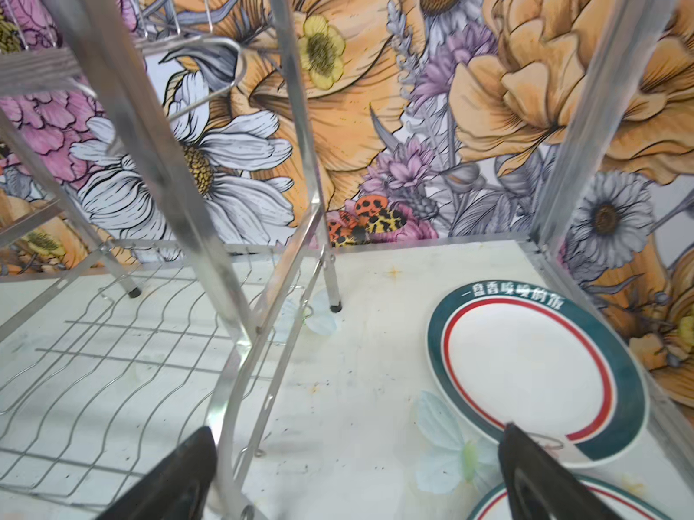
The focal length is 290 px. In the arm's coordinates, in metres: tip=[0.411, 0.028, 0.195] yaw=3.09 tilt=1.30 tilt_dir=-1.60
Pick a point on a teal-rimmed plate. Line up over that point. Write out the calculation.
Teal-rimmed plate: pixel (534, 360)
Spot straight below the gripper: below the image
Gap right in the image ≈ 0.178 m
Gap up in the image ≈ 0.142 m
Image right, in the arm's axes = (cos(yaw), sin(yaw)) = (cos(3.09), sin(3.09)) = (-0.999, 0.052)
Image up, in the arm's axes = (-sin(yaw), cos(yaw)) = (-0.052, -0.999)
Move = gap right * image right + gap up * image up = 0.178 * (-0.999, 0.052) + 0.142 * (-0.052, -0.999) = (-0.185, -0.133) m
New position = tip + move = (0.411, 0.028) + (-0.185, -0.133) = (0.226, -0.105) m
Length of the move = sqrt((-0.185)^2 + (-0.133)^2) = 0.228 m
Lined up already (within 0.02 m)? 0.228 >= 0.02, so no
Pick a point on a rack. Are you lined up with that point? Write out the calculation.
Rack: pixel (227, 315)
Spot straight below the gripper: below the image
Gap right in the image ≈ -0.069 m
Gap up in the image ≈ 0.062 m
Image right, in the arm's axes = (cos(yaw), sin(yaw)) = (cos(3.09), sin(3.09)) = (-0.999, 0.052)
Image up, in the arm's axes = (-sin(yaw), cos(yaw)) = (-0.052, -0.999)
Move = gap right * image right + gap up * image up = -0.069 * (-0.999, 0.052) + 0.062 * (-0.052, -0.999) = (0.066, -0.066) m
New position = tip + move = (0.411, 0.028) + (0.066, -0.066) = (0.477, -0.038) m
Length of the move = sqrt(0.066^2 + (-0.066)^2) = 0.093 m
Lined up (within 0.02 m)? 0.093 >= 0.02, so no
